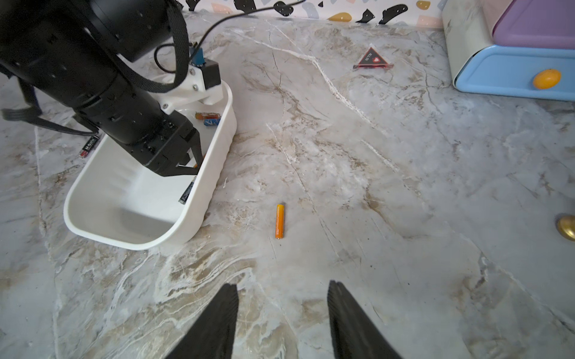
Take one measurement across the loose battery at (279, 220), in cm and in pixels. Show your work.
True size ≈ 4.3 cm
Endpoints: (279, 238), (280, 204)
Size in the image = √((280 − 279)² + (238 − 204)²) = 34 px
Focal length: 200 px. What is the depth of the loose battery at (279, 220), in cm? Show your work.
Distance from the camera = focal length × true size ÷ size in the image = 200 × 4.3 ÷ 34 = 25.3 cm
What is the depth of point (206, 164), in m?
0.247
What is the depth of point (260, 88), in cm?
38.4
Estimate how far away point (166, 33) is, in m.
0.169
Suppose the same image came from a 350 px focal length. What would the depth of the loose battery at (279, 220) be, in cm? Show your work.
Distance from the camera = focal length × true size ÷ size in the image = 350 × 4.3 ÷ 34 = 44.3 cm
